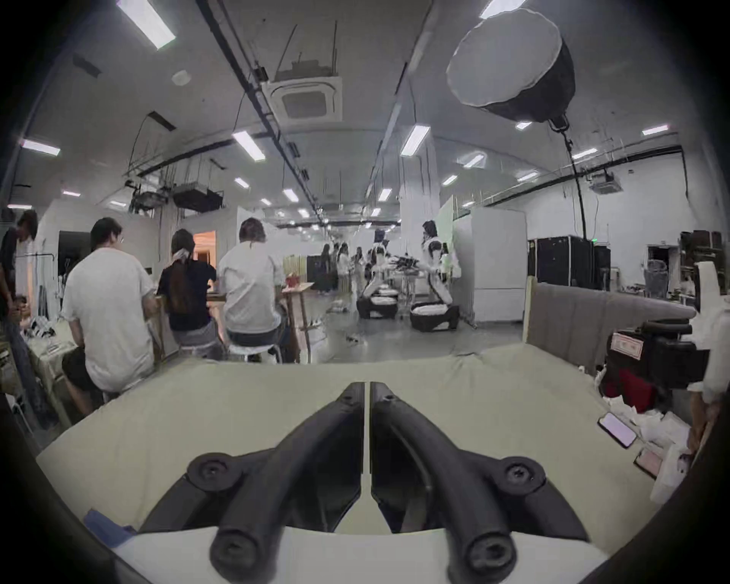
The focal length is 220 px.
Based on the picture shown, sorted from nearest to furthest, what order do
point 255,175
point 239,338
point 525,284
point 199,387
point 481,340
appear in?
point 199,387 < point 239,338 < point 481,340 < point 525,284 < point 255,175

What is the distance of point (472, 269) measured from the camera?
2940 millimetres

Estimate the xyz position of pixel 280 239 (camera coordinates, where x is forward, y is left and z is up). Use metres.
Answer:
(7.114, 2.992, 1.872)

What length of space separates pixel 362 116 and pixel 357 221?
3.79 m

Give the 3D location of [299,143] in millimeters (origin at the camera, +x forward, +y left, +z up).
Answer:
(5465, 2035, 4615)

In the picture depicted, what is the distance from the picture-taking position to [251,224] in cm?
123.1

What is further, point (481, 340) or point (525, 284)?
point (525, 284)

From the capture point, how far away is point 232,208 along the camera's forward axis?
18.772ft

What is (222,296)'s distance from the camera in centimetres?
116.9

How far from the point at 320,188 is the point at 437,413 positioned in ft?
27.39

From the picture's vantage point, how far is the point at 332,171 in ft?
22.84

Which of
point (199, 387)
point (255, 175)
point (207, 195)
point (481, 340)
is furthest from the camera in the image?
point (255, 175)

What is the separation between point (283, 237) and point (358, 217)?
283.4 centimetres

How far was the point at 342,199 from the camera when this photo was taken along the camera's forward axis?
300.54 inches

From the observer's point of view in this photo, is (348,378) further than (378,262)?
No

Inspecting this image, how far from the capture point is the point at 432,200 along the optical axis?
5540 mm

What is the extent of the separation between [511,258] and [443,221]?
57.89 inches

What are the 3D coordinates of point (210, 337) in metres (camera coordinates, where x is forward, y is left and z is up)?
(1.219, 1.061, -0.306)

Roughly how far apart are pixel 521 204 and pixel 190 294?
29.238ft

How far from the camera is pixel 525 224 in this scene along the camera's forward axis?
8.629ft

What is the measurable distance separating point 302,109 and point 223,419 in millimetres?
3542

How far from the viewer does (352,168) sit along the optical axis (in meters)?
6.89

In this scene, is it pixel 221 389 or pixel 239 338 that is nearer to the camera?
pixel 221 389
